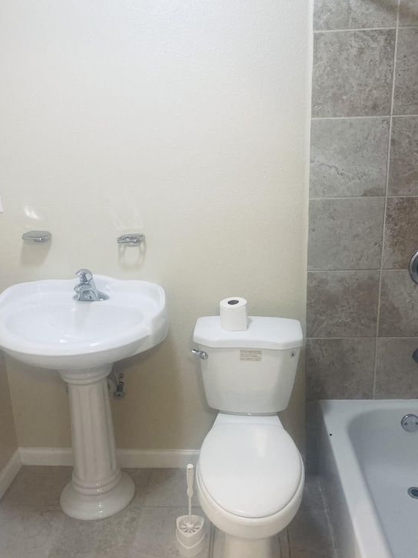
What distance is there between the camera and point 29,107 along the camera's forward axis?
180 cm

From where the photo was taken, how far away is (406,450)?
6.28 ft

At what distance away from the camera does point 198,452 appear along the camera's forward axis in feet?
6.94

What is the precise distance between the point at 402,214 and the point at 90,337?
1.19 meters

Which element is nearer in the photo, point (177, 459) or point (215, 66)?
point (215, 66)

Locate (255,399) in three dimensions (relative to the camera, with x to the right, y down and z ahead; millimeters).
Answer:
(170, 441, 1794)

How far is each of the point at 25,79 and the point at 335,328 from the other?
1452mm

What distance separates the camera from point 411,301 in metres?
1.82

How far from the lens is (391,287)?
1.81 m

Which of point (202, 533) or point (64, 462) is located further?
point (64, 462)

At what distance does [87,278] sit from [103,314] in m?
0.14

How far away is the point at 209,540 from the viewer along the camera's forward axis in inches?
69.4

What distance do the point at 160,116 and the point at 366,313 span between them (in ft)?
3.45

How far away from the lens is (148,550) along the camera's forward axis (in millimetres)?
1733

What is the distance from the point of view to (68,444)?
2.17 metres

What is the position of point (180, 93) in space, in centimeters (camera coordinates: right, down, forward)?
(-10, -65, 174)

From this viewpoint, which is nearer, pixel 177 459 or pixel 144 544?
pixel 144 544

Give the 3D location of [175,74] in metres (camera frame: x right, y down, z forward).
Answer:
(-0.12, -0.71, 1.72)

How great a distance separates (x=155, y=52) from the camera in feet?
5.62

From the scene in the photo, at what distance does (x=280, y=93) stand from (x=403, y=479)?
152 cm

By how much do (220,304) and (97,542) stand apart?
3.17 ft
